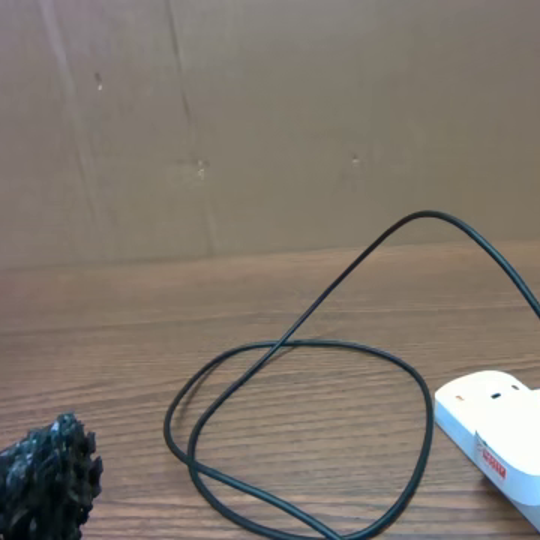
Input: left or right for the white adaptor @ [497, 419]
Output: right
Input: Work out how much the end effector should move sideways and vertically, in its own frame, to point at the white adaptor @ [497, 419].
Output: 0.087 m right, 0.115 m down
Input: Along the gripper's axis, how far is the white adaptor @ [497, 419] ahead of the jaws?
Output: around 0.137 m
